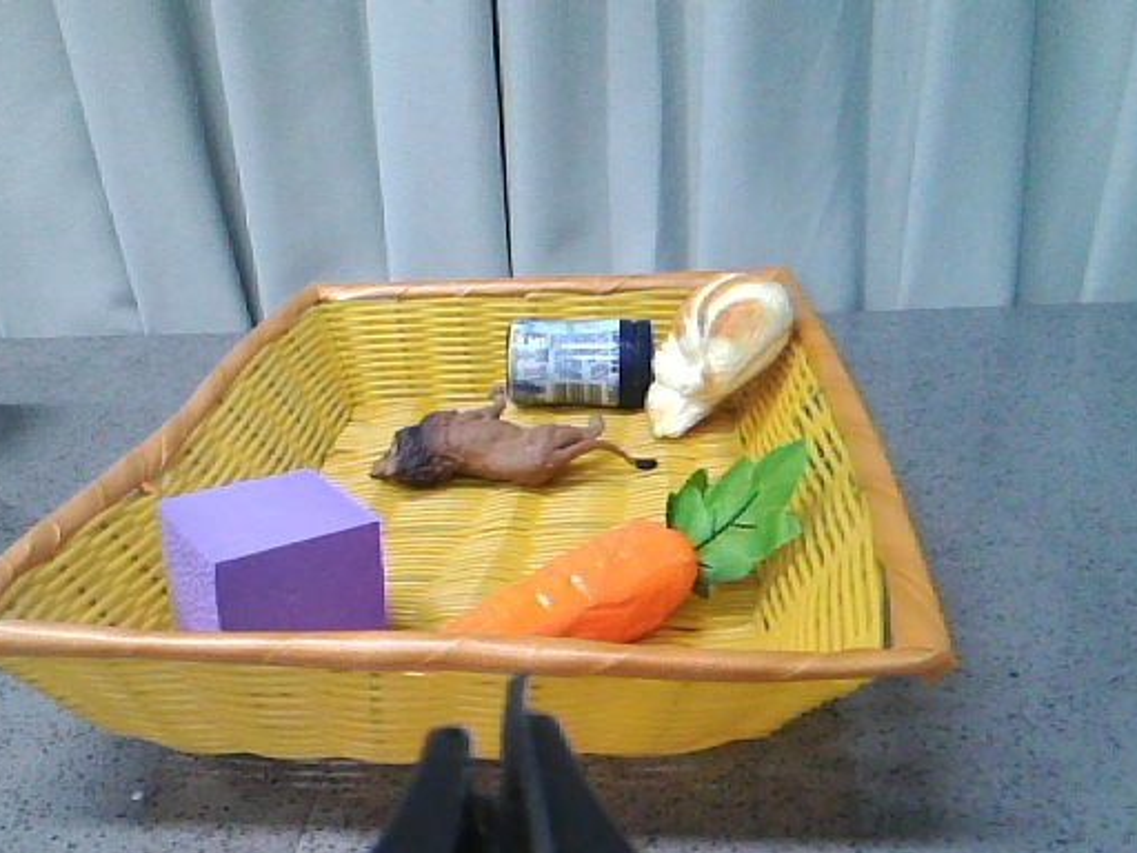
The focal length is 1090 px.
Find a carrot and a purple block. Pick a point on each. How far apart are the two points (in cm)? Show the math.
Carrot: pixel (611, 589), depth ≈ 36.5 cm
Purple block: pixel (267, 554), depth ≈ 33.6 cm
Gap in the image plane ≈ 11.0 cm
Depth gap = 36.5 - 33.6 = 2.9 cm
Straight-line distance = √(gap in the image plane² + depth gap²) = √(11.0² + 2.9²) = 11.4 cm
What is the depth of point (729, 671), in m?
0.287
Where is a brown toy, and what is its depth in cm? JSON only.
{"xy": [449, 445], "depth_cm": 52.9}
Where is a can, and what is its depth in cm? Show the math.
Location: (562, 360)
Opposite edges: (580, 320), (580, 405)
Apparent span = 405 - 320 = 85 px
Real span ≈ 4.6 cm
Distance = focal length · real span / apparent span = 1090 · 4.6 / 85 = 59.0 cm
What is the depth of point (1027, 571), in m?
0.447
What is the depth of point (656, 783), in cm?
35.3
